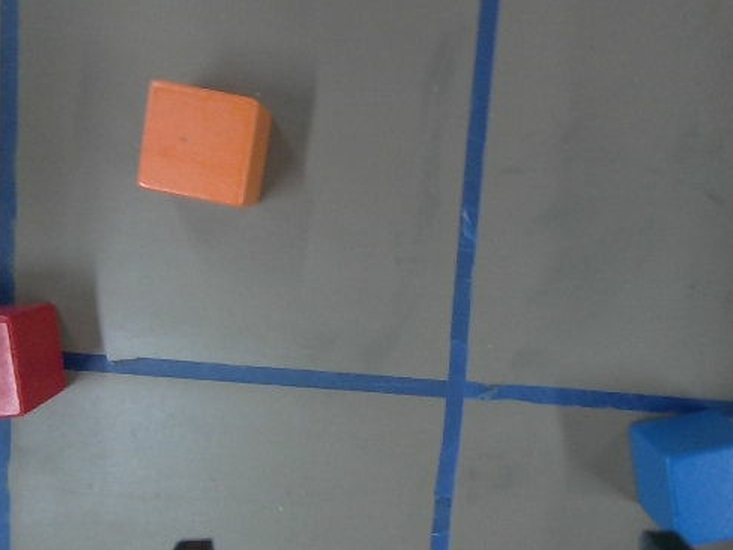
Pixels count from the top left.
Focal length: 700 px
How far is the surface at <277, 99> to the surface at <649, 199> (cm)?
about 20.2 centimeters
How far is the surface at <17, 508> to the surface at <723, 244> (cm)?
about 41.3 centimeters
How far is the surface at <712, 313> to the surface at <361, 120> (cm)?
about 21.6 centimeters
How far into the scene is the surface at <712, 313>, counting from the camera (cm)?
about 37.8 centimeters
